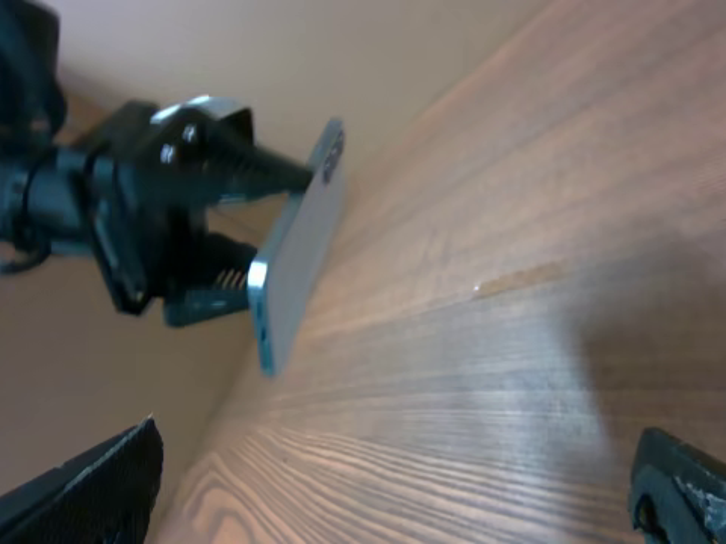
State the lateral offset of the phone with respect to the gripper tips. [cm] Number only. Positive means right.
-4.7
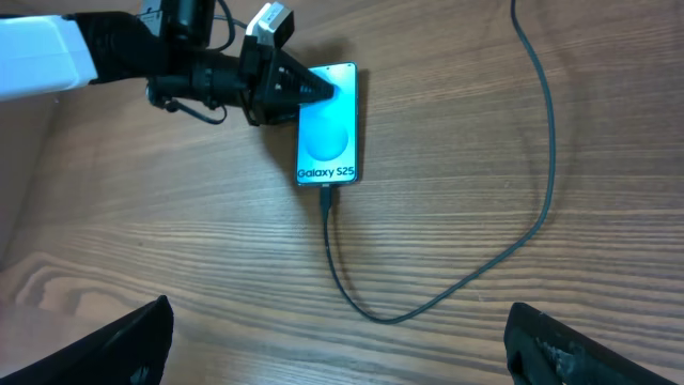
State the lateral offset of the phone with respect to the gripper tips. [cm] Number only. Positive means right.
-1.3
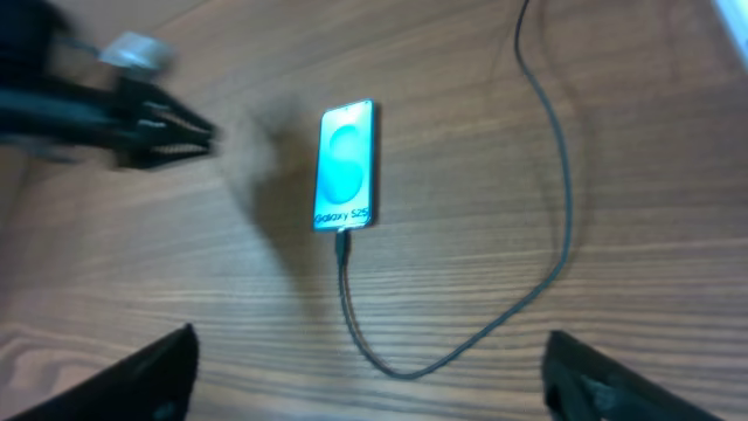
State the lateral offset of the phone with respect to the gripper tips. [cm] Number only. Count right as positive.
-2.9
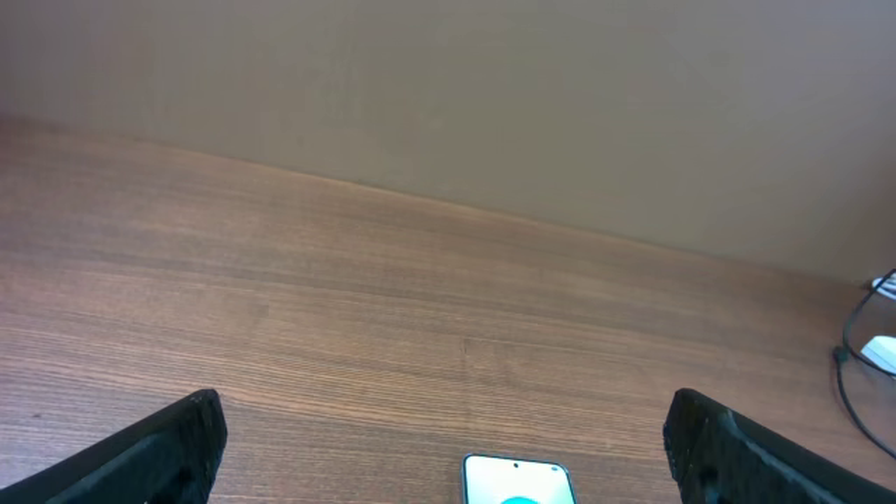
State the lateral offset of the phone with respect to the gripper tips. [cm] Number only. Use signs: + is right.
3.2
